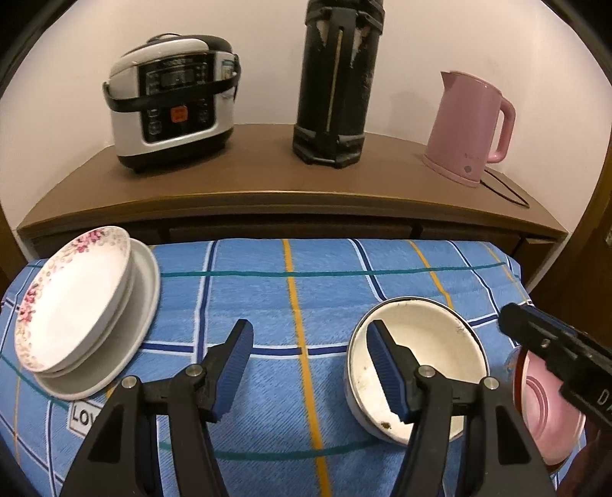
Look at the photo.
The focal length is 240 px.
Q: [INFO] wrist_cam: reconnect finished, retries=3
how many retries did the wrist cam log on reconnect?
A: 3 retries
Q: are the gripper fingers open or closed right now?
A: open
Q: Which is farther out, the pink kettle @ 471,126 or the rice cooker @ 172,103? Reply in plain English.
A: Of the pink kettle @ 471,126 and the rice cooker @ 172,103, the more distant from the viewpoint is the pink kettle.
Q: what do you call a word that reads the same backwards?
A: a palindrome
Q: Which is closer: the tall black flask @ 337,84, the spot @ 130,337? Reply in plain English.
A: Measured from the camera, the closer of the tall black flask @ 337,84 and the spot @ 130,337 is the spot @ 130,337.
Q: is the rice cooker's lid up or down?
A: down
Q: What's the distance between the rice cooker @ 172,103 and point 433,356? Reply in plain English.
A: Between the rice cooker @ 172,103 and point 433,356, the distance is 0.386 m.
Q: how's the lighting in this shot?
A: It's bright and fairly even, with the scene easy to make out.
